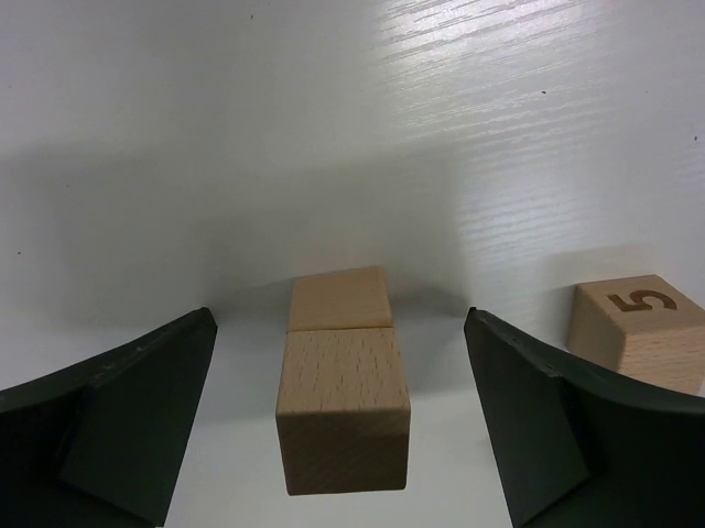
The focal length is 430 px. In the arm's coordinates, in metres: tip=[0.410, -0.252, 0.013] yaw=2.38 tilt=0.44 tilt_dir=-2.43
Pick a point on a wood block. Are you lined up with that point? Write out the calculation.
Wood block: pixel (635, 325)
Spot straight below the gripper: (337, 318)
Offset right in the picture ≈ 0.091 m
Offset up in the picture ≈ 0.008 m
Picture right, in the arm's axes = (cos(yaw), sin(yaw)) = (cos(2.38), sin(2.38)) = (-0.724, 0.690)
Picture up, in the arm's axes = (-sin(yaw), cos(yaw)) = (-0.690, -0.724)
Move = offset right × picture right + offset up × picture up = 0.091 × (-0.724, 0.690) + 0.008 × (-0.690, -0.724) = (-0.071, 0.057) m
Goal = tip + move = (0.410, -0.252) + (-0.071, 0.057) = (0.339, -0.195) m
Distance to move = √((-0.071)² + 0.057²) = 0.091 m
Lined up (within 0.02 m)? 0.091 ≥ 0.02, so no
